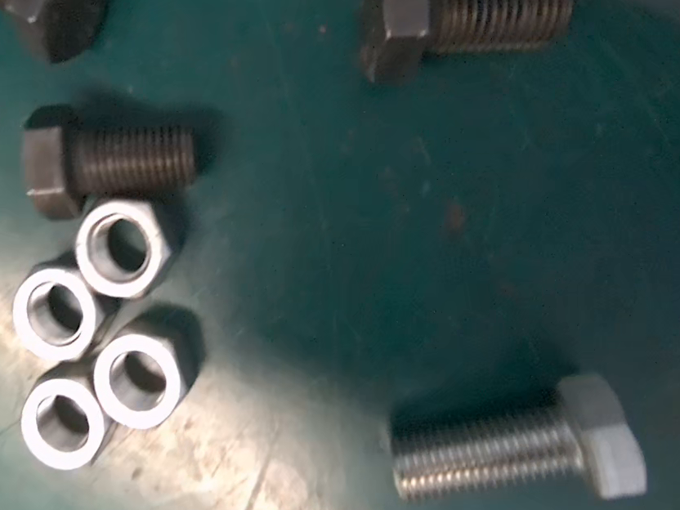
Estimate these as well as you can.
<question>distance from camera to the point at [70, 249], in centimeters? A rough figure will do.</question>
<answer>~14 cm</answer>
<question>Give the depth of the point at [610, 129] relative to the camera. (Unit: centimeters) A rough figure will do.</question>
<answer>~15 cm</answer>
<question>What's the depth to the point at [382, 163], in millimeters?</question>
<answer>~143 mm</answer>
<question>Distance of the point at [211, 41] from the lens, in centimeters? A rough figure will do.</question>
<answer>~14 cm</answer>
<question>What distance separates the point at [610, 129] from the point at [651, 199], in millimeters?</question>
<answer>~18 mm</answer>
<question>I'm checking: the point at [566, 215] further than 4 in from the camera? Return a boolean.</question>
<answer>true</answer>
